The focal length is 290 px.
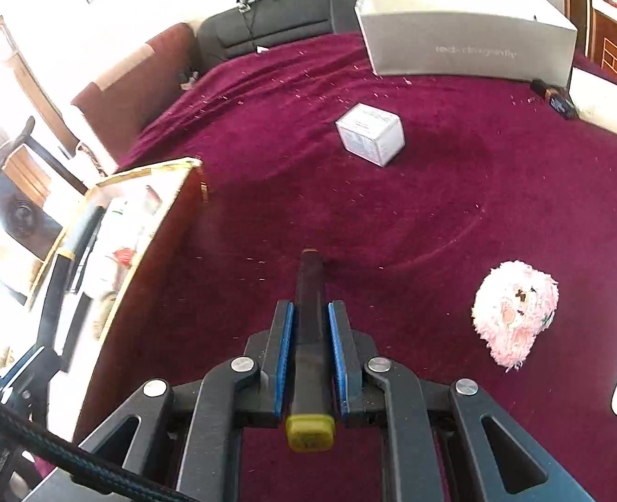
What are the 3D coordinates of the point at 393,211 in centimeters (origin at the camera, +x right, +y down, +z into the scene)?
(6.4, -2.9, 20.6)

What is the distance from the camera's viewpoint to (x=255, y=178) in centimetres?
27.7

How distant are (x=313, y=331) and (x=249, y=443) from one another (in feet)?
0.341

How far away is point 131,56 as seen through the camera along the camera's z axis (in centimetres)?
101.1

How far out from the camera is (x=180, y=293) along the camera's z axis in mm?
223

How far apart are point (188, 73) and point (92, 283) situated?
159.0 centimetres

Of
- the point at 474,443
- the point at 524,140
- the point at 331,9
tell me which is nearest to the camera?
the point at 474,443

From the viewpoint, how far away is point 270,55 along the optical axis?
1.679 feet

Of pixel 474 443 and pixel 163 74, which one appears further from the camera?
pixel 163 74

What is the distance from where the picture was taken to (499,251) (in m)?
0.162

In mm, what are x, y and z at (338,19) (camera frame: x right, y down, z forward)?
(138, -1055, 990)

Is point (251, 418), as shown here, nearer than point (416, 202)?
Yes

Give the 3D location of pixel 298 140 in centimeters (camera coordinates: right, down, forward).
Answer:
(-1.1, -11.8, 29.1)

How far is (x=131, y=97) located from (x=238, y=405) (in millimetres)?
1553

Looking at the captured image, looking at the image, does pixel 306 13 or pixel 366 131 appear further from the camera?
pixel 306 13

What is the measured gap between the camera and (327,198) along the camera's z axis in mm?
233

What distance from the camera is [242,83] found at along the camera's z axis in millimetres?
449

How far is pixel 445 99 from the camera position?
0.265m

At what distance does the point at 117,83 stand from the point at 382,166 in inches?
56.62

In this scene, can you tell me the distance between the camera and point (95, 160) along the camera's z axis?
44.02 inches

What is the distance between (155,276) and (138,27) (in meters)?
2.232

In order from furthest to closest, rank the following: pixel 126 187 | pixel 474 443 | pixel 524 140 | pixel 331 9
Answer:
pixel 331 9 > pixel 126 187 > pixel 524 140 > pixel 474 443

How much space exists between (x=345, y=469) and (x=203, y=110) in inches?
19.40
